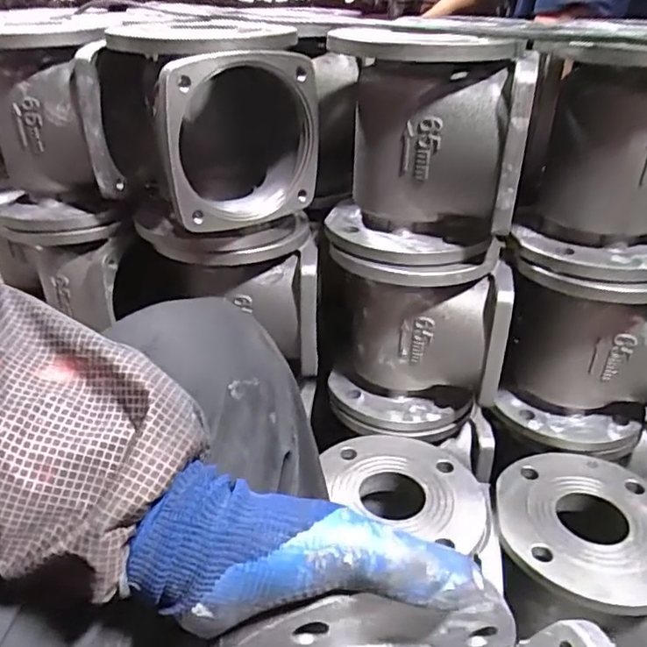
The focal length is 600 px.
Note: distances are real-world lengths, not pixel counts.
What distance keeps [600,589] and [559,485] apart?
0.12 metres

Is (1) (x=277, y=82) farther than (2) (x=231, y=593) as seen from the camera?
Yes

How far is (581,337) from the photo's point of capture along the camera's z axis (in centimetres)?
61.5

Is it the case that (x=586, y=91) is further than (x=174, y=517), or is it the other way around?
(x=586, y=91)

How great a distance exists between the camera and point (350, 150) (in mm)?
742

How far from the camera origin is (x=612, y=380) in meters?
0.62

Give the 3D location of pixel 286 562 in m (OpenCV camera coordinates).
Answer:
(-0.015, 0.098, 0.246)

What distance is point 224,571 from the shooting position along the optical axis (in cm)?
24.5

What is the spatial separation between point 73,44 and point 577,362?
1.895 ft

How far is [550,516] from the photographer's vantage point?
0.57 meters

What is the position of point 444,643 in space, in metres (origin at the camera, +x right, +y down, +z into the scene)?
(0.062, 0.166, 0.311)

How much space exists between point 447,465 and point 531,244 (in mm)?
239

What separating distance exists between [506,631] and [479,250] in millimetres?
357

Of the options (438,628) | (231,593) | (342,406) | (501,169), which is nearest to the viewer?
(231,593)

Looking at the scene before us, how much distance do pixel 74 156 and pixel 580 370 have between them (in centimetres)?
56.5

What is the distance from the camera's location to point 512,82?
488 millimetres

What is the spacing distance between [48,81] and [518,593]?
2.097ft

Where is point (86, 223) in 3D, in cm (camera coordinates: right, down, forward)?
(-25.7, -10.8, 65.0)

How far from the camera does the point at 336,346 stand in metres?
0.80

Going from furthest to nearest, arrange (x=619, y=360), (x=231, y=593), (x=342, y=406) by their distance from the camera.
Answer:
(x=342, y=406) → (x=619, y=360) → (x=231, y=593)

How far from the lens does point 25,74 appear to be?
0.58 m

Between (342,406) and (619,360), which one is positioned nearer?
(619,360)

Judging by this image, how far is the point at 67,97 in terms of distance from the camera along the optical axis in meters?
0.57
